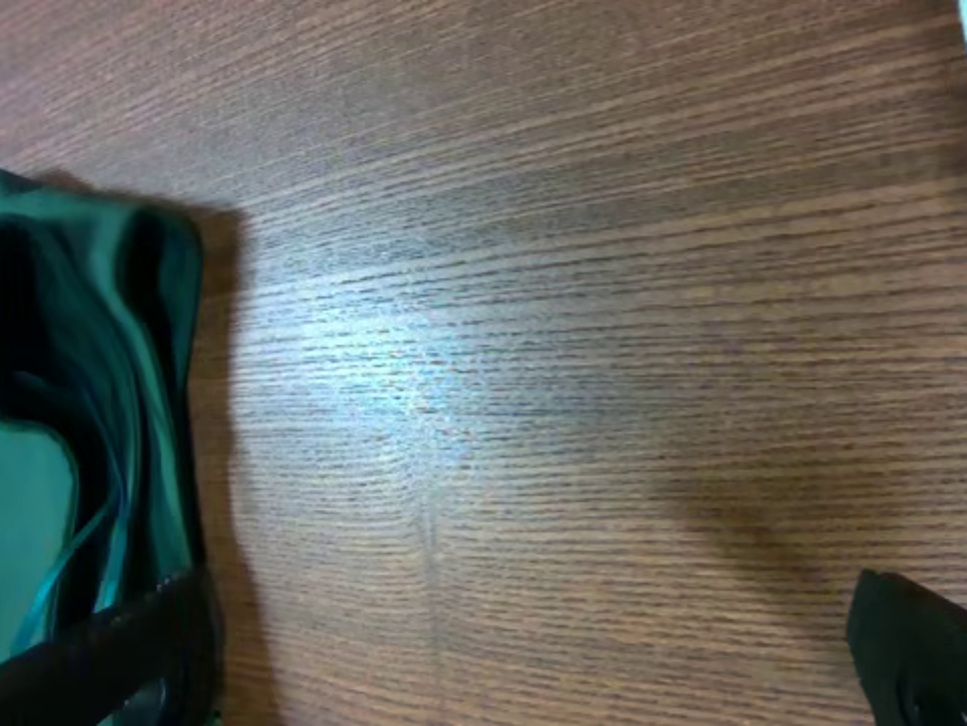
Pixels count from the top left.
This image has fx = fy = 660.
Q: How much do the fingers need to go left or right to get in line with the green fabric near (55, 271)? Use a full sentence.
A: The left/right displacement of the green fabric near (55, 271) relative to the tool tip is 5.5in to the left.
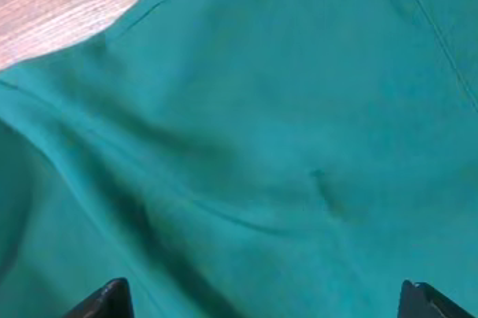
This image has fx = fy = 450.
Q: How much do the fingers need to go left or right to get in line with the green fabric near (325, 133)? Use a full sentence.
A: The left/right displacement of the green fabric near (325, 133) relative to the tool tip is 1.0in to the right.
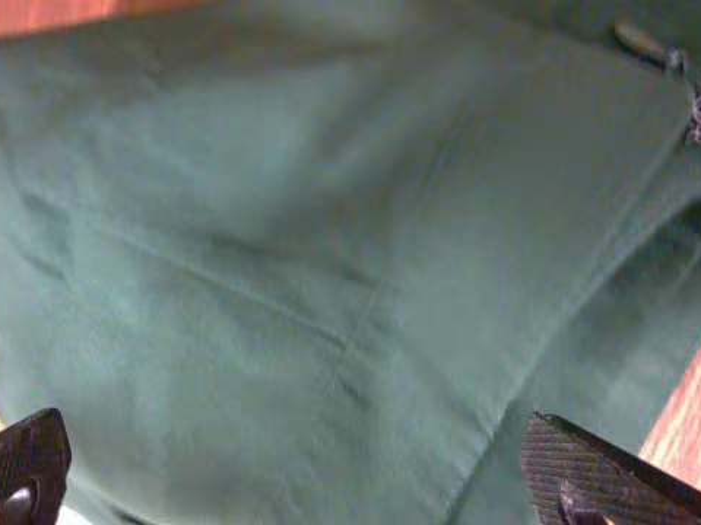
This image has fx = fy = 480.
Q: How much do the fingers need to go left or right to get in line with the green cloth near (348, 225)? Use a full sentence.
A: The left/right displacement of the green cloth near (348, 225) relative to the tool tip is 0.4in to the right.
